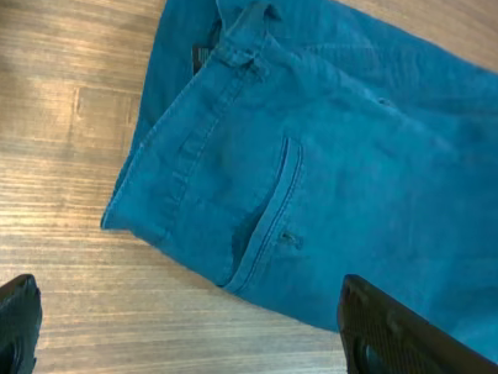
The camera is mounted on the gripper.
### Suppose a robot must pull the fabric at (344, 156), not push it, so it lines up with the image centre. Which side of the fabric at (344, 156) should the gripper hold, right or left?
left

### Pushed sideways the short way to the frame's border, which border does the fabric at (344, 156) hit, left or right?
right

